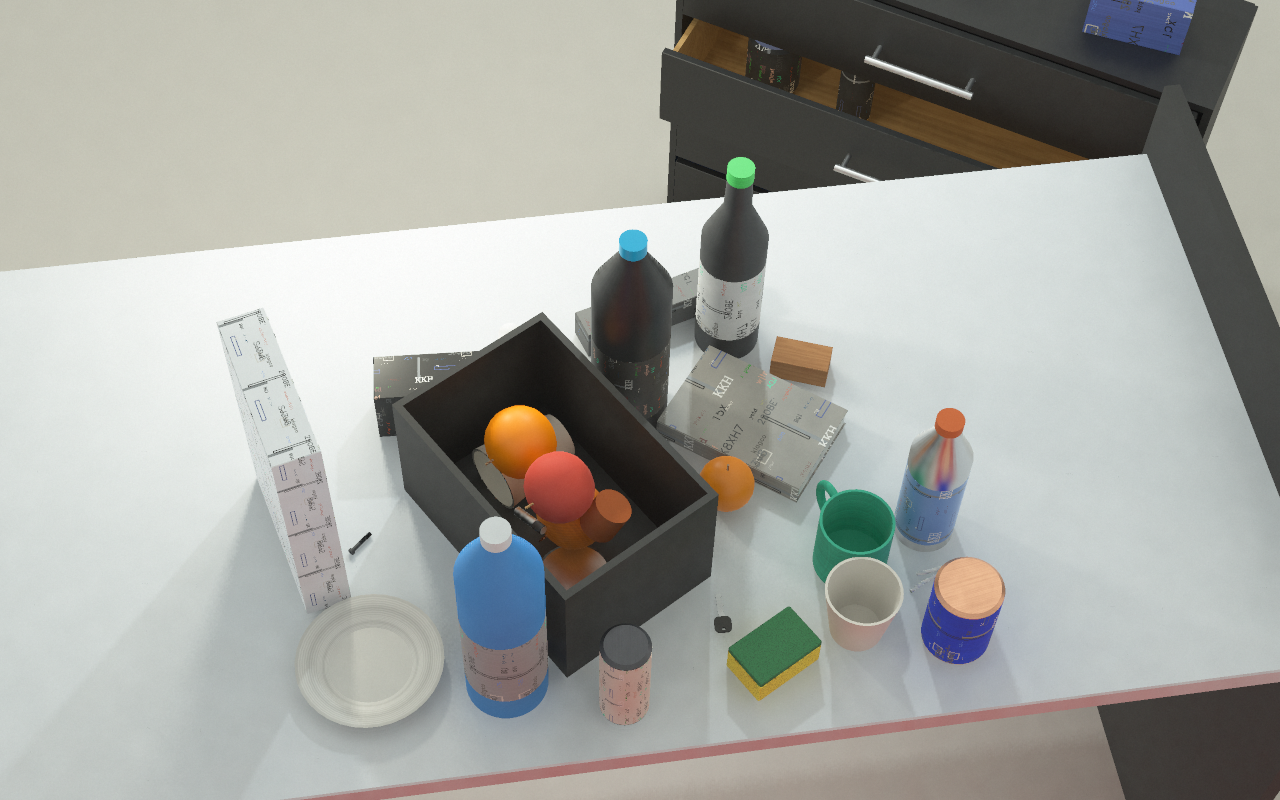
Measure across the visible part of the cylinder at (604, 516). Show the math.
Real size: about 5.5 cm
Edges: (589, 536), (622, 495)
Size in pixels = sqrt((622 - 589)^2 + (536 - 495)^2) = 53 px
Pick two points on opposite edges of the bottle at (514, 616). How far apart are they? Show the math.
Real size: about 8.5 cm
Edges: (458, 619), (545, 615)
Size in pixels = sqrt((545 - 458)^2 + (619 - 615)^2) = 87 px
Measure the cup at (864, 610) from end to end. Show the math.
Real size: about 9.9 cm
Edges: (864, 557), (864, 650)
Size in pixels = 650 - 557 = 93 px
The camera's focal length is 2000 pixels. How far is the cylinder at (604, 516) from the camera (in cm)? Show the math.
Distance = focal length * real size / size in pixels = 2000 * 5.5 / 53 = 207.5 cm
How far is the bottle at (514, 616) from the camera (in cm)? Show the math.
Distance = focal length * real size / size in pixels = 2000 * 8.5 / 87 = 195.4 cm
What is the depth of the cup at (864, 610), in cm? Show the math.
Distance = focal length * real size / size in pixels = 2000 * 9.9 / 93 = 212.9 cm
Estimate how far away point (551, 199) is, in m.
3.57
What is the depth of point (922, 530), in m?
2.19
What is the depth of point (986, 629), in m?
2.08
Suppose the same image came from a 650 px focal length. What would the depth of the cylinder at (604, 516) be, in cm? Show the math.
Distance = focal length * real size / size in pixels = 650 * 5.5 / 53 = 67.5 cm
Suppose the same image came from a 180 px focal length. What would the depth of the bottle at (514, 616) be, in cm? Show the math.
Distance = focal length * real size / size in pixels = 180 * 8.5 / 87 = 17.6 cm
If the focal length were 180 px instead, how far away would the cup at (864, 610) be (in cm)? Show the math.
Distance = focal length * real size / size in pixels = 180 * 9.9 / 93 = 19.2 cm
